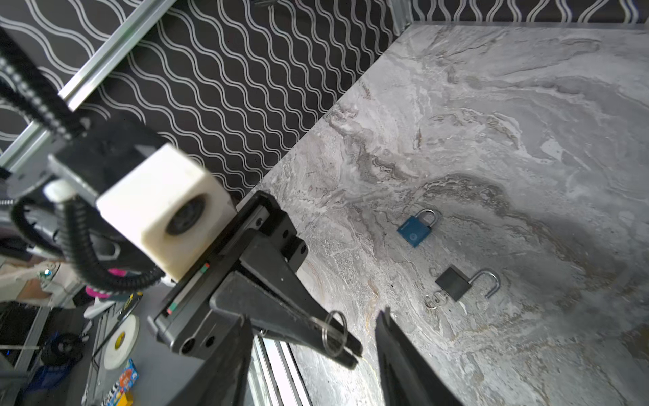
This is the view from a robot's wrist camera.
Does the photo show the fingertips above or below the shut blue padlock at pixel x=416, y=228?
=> Below.
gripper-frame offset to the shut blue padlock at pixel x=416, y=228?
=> 6.4 in right, 4.4 in down, 9.0 in forward.
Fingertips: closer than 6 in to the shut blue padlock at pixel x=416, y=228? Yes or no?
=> No.
